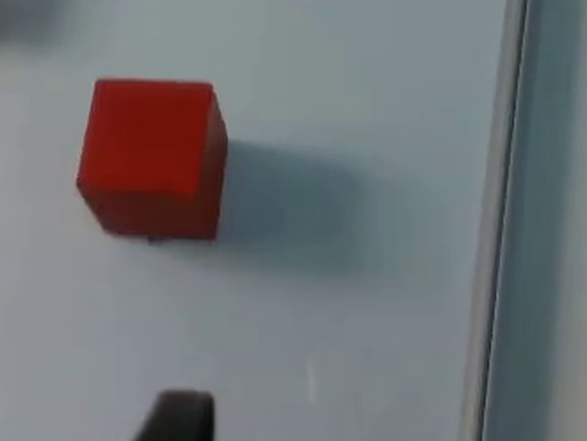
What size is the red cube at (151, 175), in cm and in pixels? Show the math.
True size ~ 6.8 cm
Edges: (149, 237), (155, 81)
Size in pixels = sqrt((155 - 149)**2 + (237 - 81)**2) = 156 px
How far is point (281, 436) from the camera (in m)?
0.424
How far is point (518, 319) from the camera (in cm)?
43.9
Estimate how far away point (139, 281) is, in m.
0.462
